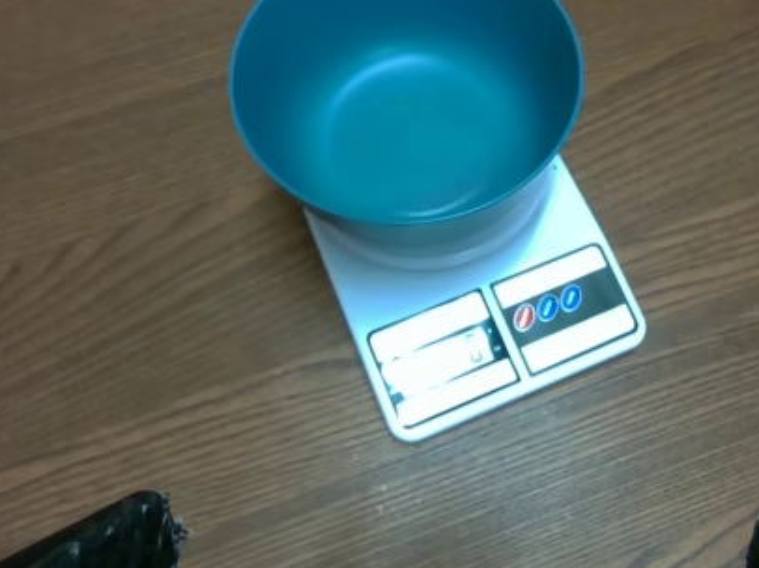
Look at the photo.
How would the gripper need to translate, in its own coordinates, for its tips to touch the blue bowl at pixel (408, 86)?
Should be 0.036 m left, 0.036 m up and 0.301 m forward.
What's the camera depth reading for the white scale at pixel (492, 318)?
Approximately 0.331 m.
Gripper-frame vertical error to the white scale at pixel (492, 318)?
The up/down offset of the white scale at pixel (492, 318) from the tool axis, in the tool frame, is 0.076 m down.
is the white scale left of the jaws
Nope
